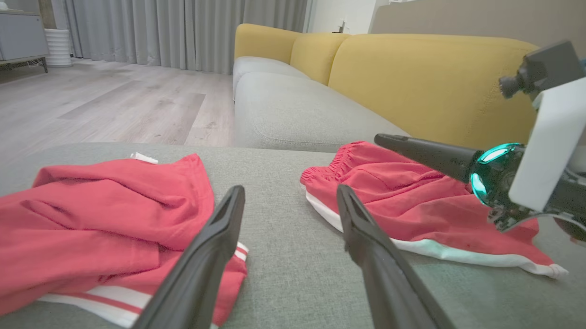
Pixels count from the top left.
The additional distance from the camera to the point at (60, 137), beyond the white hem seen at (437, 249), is 84.5 cm.
